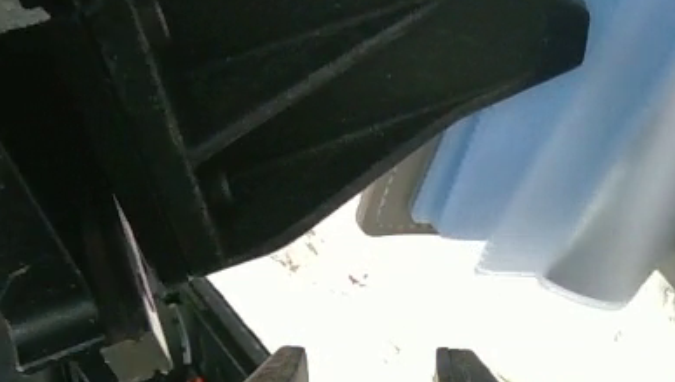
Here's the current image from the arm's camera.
**Question:** Pixel x=274, y=339: more than 0.6 meters from the lens or not? Return JSON.
**Answer:** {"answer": false}

**Question:** Depth estimate for pixel x=360, y=266, please. Report lengths in metres. Return JSON.
**Answer:** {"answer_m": 0.317}

**Question:** Check whether the distance from the camera to pixel x=150, y=218 is below 0.07 meters. Return JSON.
**Answer:** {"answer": false}

**Question:** How far from the camera would you say pixel x=309, y=18 is? Report lengths in metres. Return JSON.
**Answer:** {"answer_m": 0.111}

**Question:** Looking at this photo, what's the depth of pixel x=184, y=191? Report lengths in metres. Return JSON.
**Answer:** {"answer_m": 0.103}

**Question:** How far off is pixel x=40, y=149 from whoever took this picture? Report lengths in metres. Return JSON.
**Answer:** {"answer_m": 0.090}

**Question:** How far back from the lens is pixel x=402, y=20? Report lengths in metres. Return JSON.
**Answer:** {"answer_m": 0.116}

**Question:** How far are pixel x=274, y=339 and pixel x=360, y=266 from each other? Report lengths in metres. Return JSON.
**Answer:** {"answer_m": 0.085}

